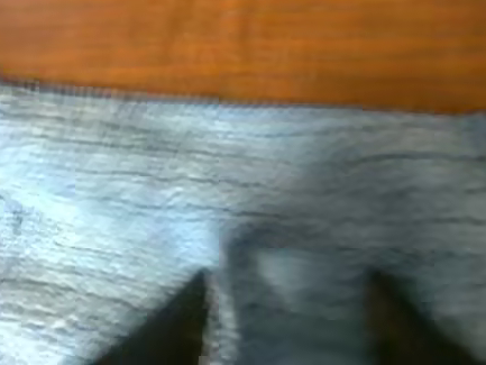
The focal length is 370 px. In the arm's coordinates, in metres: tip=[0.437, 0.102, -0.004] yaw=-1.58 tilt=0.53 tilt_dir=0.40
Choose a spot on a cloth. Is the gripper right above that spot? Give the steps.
Cloth: at (104, 192)
Where the gripper would land: (291, 289)
Error right in the image ≈ -0.060 m
Error up in the image ≈ 0.025 m
Image right, in the arm's axes = (cos(yaw), sin(yaw)) = (cos(-1.58), sin(-1.58)) = (-0.009, -1.000)
Image up, in the arm's axes = (-sin(yaw), cos(yaw)) = (1.000, -0.009)
Move = error right · image right + error up · image up = -0.060 · (-0.009, -1.000) + 0.025 · (1.000, -0.009) = (0.026, 0.060) m
New position = tip + move = (0.437, 0.102) + (0.026, 0.060) = (0.463, 0.162) m
Distance to move = √(0.026² + 0.060²) = 0.065 m
Lined up (within 0.02 m)? 0.065 ≥ 0.02, so no
